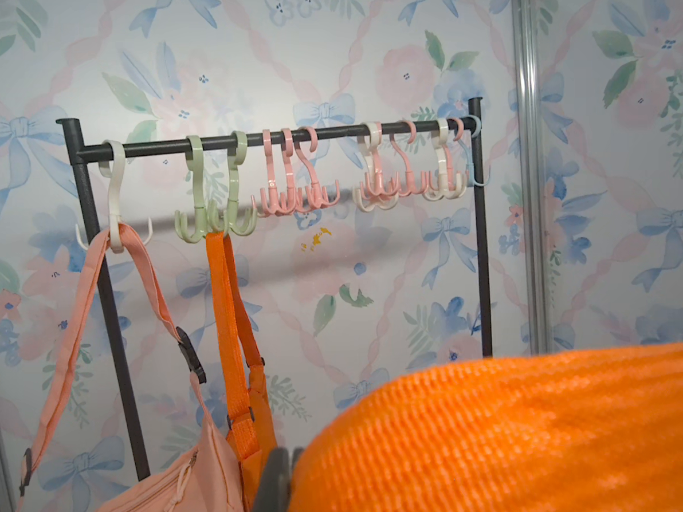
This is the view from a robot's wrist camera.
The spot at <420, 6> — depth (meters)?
0.870 meters from the camera.

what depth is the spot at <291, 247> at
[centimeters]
It's 78.9 centimeters away.

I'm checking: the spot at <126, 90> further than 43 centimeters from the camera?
yep

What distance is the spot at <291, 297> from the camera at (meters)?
I'd say 0.798 meters.

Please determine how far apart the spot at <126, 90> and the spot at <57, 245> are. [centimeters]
About 27.9 centimeters apart.

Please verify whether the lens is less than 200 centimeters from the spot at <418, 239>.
yep

